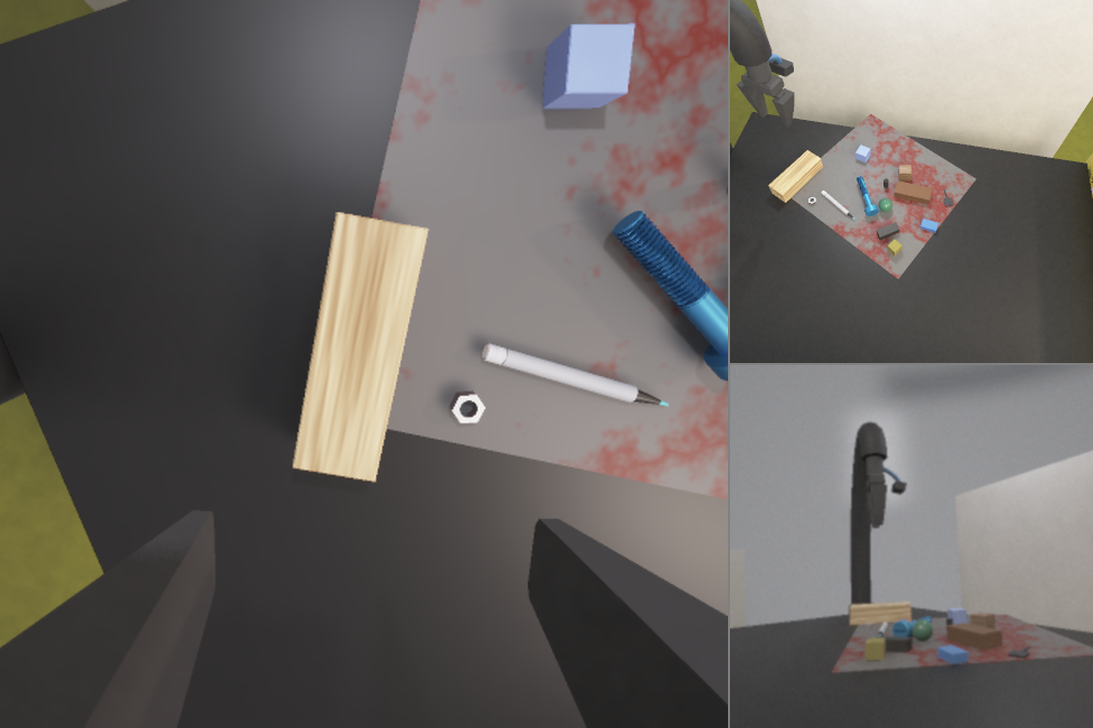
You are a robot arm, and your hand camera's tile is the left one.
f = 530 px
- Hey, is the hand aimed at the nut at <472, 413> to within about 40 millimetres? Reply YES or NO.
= NO
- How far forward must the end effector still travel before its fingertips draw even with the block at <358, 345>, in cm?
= 20.8
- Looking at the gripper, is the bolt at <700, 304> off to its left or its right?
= right
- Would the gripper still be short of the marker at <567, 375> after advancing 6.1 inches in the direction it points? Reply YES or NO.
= YES
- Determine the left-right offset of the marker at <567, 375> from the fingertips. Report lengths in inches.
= 5.8 right
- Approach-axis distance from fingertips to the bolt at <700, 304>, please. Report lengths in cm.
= 22.5
